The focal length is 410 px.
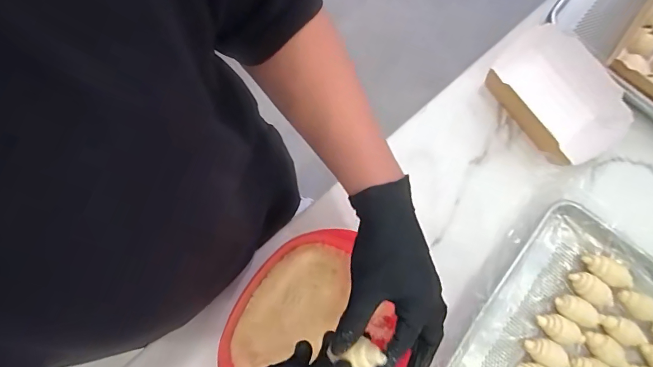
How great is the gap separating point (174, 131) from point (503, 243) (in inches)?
17.83

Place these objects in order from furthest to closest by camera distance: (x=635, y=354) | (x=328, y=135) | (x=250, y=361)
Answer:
(x=635, y=354) → (x=250, y=361) → (x=328, y=135)

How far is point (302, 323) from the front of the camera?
49.8 centimetres

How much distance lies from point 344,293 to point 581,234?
33.1 cm

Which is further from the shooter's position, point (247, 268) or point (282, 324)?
point (247, 268)

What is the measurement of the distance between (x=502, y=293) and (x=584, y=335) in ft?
0.38

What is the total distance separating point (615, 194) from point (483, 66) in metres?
0.27

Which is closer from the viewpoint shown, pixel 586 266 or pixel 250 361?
pixel 250 361

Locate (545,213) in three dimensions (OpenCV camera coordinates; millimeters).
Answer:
(295, 40, 556)

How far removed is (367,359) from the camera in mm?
366

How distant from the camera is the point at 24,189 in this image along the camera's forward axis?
9.82 inches

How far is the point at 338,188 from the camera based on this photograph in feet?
1.86

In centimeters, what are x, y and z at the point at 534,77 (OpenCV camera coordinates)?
(30.5, -15.6, 60.7)

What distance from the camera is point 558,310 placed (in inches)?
21.09

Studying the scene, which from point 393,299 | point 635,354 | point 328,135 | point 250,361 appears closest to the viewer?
point 393,299

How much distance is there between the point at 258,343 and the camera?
0.48 meters

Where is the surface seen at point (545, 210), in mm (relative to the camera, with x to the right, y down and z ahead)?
(295, 37, 557)

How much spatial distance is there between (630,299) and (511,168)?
0.23 m

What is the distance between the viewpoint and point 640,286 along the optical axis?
54.5 cm

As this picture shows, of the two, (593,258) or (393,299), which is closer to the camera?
(393,299)

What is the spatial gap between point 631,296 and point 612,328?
1.99 inches

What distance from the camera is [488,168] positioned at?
583mm

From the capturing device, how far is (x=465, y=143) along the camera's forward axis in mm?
587
